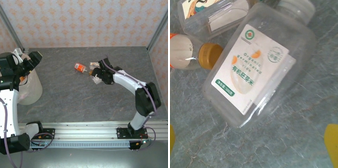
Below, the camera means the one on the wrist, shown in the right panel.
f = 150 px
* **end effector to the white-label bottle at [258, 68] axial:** 8 cm
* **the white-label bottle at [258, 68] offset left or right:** right: 1 cm
